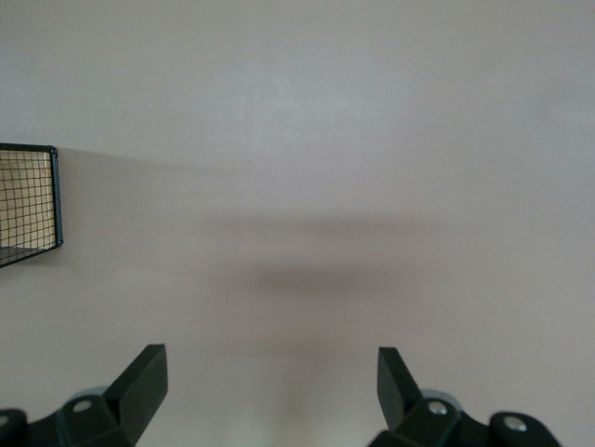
Input: At which pixel can you see a rack, and how far away, in millimetres?
Output: x=29, y=204, 527 mm
